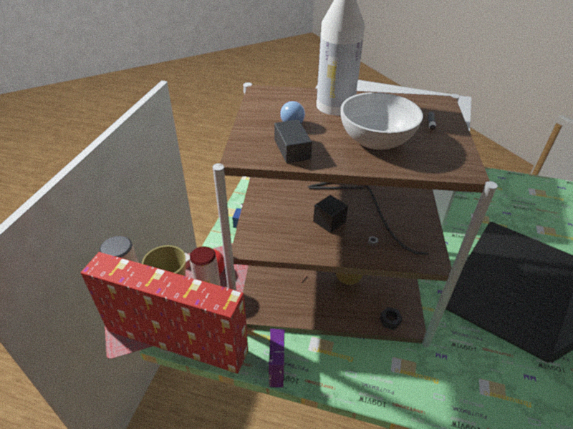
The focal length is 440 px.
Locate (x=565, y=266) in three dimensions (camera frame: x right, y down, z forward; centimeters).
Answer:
(65.4, 12.2, 103.1)

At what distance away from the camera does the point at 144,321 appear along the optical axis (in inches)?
32.18

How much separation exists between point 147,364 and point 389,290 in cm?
117.4

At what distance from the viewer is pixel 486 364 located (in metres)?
0.855

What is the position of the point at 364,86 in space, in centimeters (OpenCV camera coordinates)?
(21.9, -35.8, 122.4)

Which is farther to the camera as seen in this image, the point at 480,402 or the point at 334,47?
the point at 480,402

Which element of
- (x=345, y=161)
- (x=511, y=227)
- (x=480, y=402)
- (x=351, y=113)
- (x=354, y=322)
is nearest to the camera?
(x=345, y=161)

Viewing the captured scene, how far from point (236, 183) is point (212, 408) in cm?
143.5

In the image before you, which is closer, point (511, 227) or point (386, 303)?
point (386, 303)

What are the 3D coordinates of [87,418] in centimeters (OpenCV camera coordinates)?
(-63.0, 64.9, 139.4)

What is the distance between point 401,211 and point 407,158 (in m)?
0.227

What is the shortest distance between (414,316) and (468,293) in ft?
0.489

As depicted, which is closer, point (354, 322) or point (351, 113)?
point (351, 113)

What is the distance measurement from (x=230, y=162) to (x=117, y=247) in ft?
1.318

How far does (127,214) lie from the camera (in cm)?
138.9

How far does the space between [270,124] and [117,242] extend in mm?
431

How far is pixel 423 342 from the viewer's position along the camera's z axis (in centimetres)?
87.8

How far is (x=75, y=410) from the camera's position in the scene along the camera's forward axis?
1320mm

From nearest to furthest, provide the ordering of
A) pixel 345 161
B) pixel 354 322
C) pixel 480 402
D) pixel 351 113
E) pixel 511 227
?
pixel 345 161
pixel 351 113
pixel 480 402
pixel 354 322
pixel 511 227

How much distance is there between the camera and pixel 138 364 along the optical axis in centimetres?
166.5

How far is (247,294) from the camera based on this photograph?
95.5 cm

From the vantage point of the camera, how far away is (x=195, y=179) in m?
2.818

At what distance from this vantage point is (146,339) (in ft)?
2.834
